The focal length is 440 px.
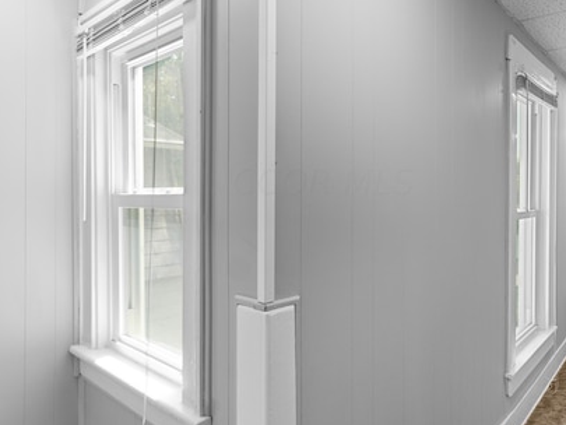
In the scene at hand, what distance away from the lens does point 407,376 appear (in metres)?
1.56

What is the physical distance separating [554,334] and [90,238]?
311 centimetres

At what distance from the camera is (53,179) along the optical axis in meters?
1.84

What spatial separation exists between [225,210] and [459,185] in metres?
1.12

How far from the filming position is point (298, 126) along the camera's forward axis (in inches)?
44.5

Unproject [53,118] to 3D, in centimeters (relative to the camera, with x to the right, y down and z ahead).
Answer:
(-90, -38, 182)

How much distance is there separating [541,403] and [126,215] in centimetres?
289

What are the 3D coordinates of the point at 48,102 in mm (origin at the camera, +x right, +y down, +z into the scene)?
(-915, -435, 1803)

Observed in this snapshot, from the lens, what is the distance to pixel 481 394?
2.09 meters

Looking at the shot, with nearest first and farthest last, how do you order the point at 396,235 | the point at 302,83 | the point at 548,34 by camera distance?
1. the point at 302,83
2. the point at 396,235
3. the point at 548,34

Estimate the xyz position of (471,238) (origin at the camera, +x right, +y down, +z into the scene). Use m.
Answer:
(0.86, 0.12, 1.96)

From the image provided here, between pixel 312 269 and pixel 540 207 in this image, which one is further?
pixel 540 207

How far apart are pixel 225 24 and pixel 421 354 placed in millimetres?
1306

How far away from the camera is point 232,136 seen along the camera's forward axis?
46.4 inches

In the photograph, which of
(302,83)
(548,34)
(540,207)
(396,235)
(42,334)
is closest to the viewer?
(302,83)

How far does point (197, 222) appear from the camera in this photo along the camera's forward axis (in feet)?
4.19

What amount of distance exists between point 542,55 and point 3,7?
3091 mm

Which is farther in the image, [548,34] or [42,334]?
[548,34]

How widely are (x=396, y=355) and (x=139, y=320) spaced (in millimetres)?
1056

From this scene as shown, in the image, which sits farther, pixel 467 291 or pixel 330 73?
pixel 467 291

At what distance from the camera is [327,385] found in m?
1.27

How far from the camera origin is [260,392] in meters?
1.10

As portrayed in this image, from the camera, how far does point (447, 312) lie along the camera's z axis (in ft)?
5.89
